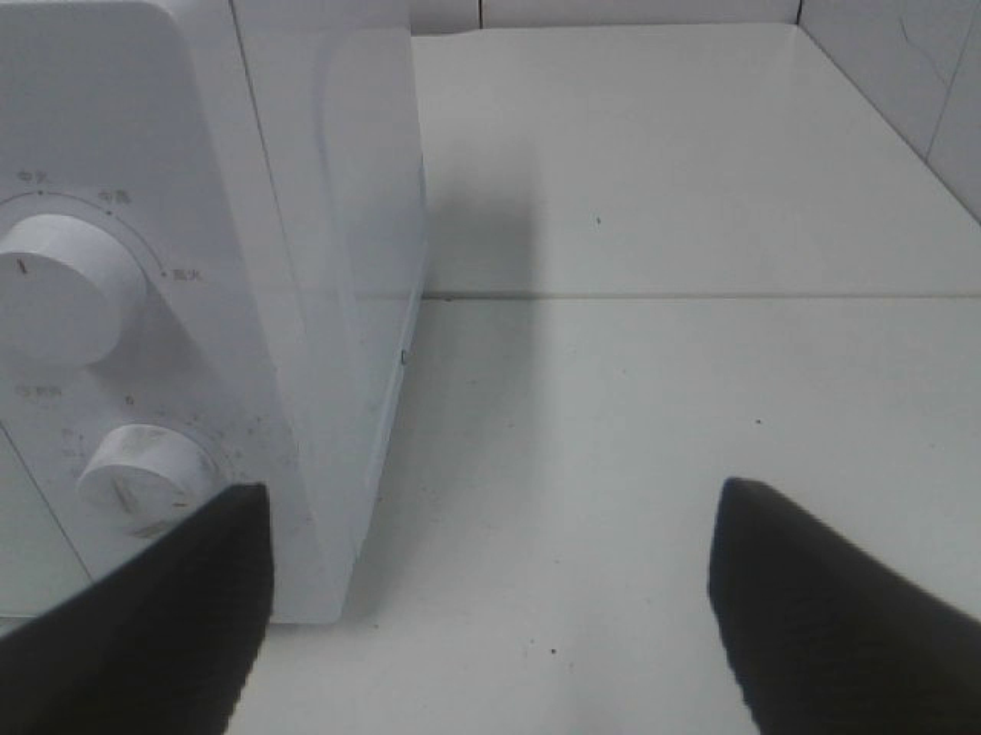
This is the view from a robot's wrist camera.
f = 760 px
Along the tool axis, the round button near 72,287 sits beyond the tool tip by 8 cm.
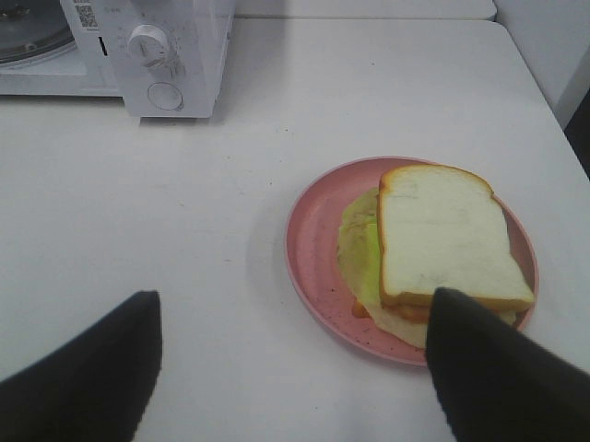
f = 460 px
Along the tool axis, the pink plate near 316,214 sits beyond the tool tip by 31 cm.
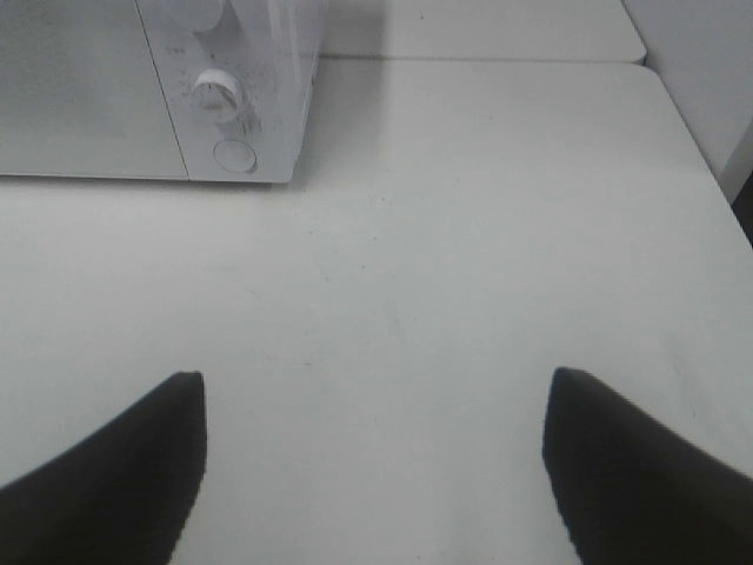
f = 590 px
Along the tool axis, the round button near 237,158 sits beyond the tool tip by 41 cm.
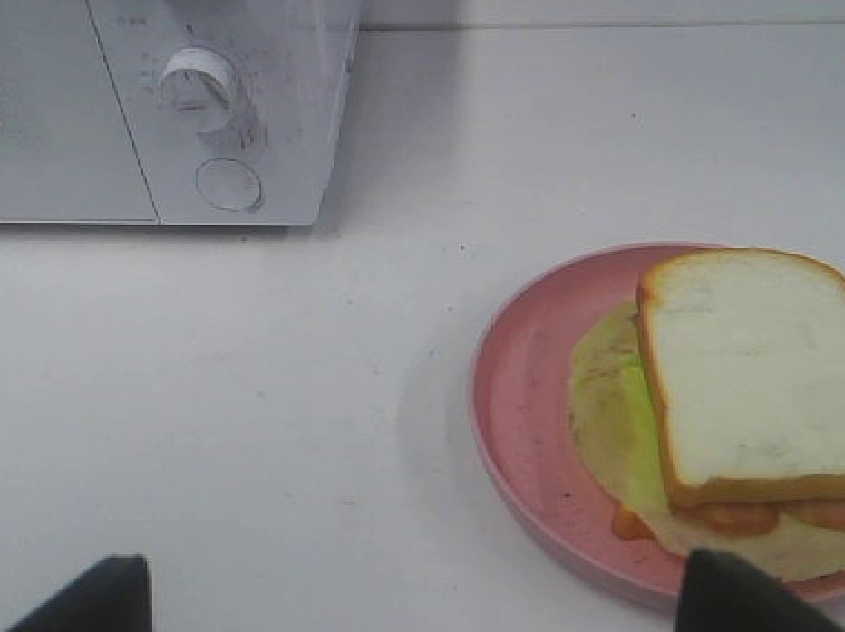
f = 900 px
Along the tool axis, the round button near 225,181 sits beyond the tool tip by 41 cm.
